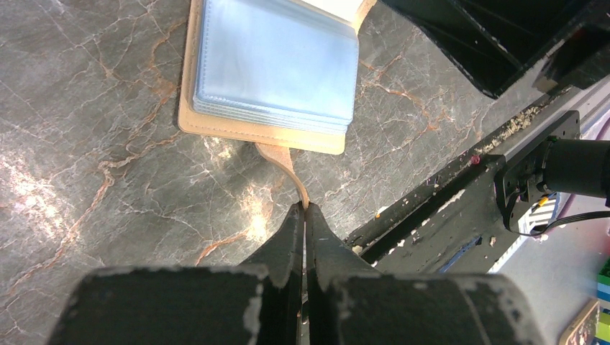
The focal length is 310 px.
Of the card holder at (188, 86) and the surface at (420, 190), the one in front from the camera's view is the card holder at (188, 86).
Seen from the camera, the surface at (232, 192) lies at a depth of 7.0 inches.
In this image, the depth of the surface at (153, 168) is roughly 6.1 inches.
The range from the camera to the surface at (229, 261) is 7.2 inches.
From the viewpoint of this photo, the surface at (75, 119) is 5.3 inches away.
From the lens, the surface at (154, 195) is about 6.1 inches away.
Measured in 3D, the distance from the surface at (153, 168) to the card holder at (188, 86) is 1.7 inches.
